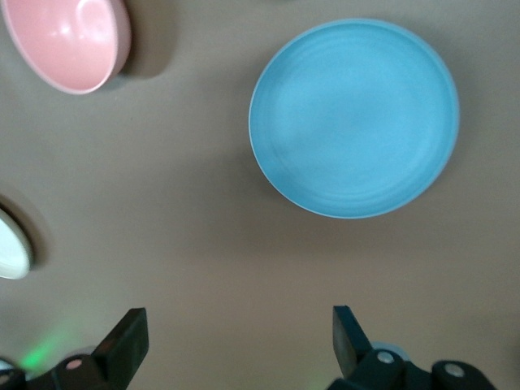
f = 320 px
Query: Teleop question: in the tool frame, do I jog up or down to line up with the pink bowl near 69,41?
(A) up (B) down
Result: A
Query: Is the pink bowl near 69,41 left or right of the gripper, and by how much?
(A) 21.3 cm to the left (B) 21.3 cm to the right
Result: A
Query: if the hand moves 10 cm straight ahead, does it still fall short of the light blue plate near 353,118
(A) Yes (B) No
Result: A
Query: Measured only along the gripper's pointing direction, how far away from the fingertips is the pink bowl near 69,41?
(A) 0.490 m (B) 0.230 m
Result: B
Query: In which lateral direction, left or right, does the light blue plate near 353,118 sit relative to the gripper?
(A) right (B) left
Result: A
